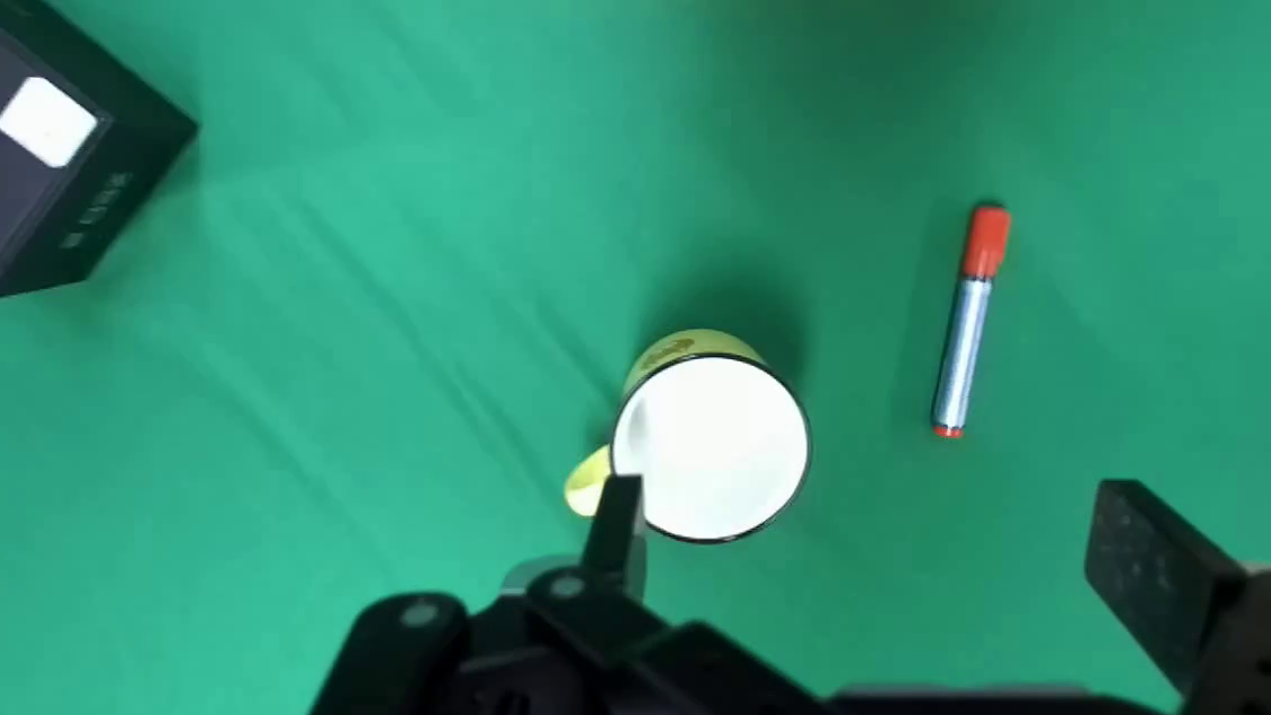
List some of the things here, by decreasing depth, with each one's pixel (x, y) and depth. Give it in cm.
1. red marker pen: [987, 237]; 44.7 cm
2. yellow enamel mug: [719, 443]; 44.0 cm

